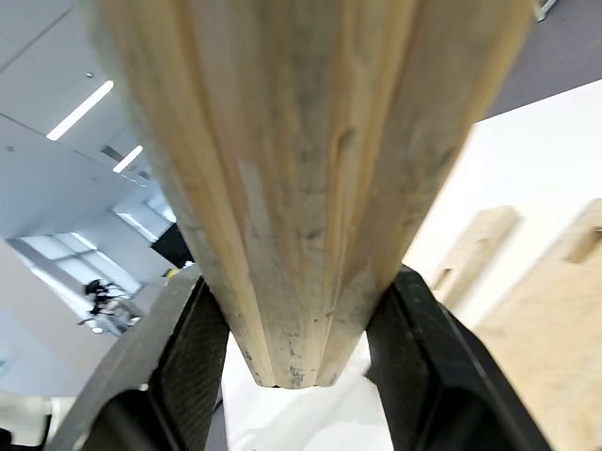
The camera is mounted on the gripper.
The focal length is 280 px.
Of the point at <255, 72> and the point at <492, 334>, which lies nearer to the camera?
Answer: From the camera's viewpoint, the closer of the point at <255, 72> and the point at <492, 334> is the point at <255, 72>.
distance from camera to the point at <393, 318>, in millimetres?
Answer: The distance between the lens and the point at <393, 318> is 66 mm.
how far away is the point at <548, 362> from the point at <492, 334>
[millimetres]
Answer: The point at <492, 334> and the point at <548, 362> sit about 42 mm from each other.
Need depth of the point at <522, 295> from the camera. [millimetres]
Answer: By my estimate, the point at <522, 295> is 230 mm from the camera.
